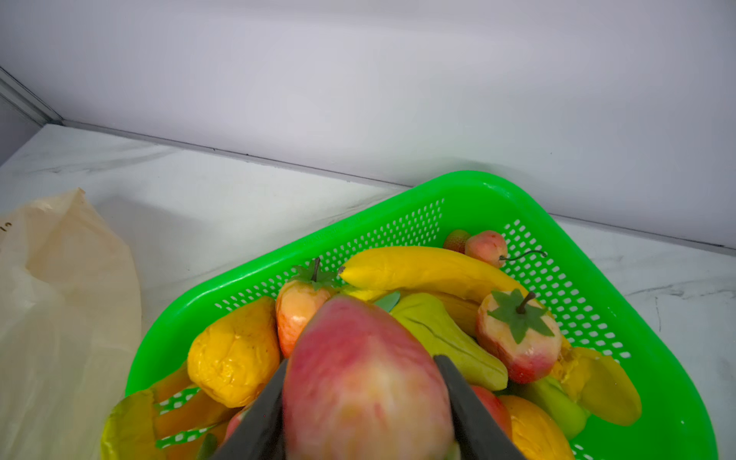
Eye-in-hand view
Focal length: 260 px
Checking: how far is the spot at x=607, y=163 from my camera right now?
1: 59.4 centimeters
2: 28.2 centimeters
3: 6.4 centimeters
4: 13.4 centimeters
2: 28.2 centimeters
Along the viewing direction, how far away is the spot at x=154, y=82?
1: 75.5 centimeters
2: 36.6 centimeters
2: 36.6 centimeters
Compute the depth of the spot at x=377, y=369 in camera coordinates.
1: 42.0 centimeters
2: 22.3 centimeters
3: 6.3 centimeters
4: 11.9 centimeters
3: 6.3 centimeters
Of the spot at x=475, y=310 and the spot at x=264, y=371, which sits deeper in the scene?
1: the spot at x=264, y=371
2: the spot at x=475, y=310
2: the spot at x=475, y=310
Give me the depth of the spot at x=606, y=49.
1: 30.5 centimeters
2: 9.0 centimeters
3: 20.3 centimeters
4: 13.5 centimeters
3: 20.3 centimeters
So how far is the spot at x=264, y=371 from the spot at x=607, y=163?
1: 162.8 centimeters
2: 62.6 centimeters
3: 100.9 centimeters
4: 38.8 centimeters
4: 38.8 centimeters
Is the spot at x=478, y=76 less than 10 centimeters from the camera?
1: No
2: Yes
1: No
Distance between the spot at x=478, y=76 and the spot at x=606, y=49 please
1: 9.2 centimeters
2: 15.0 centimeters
1: 9.2 centimeters
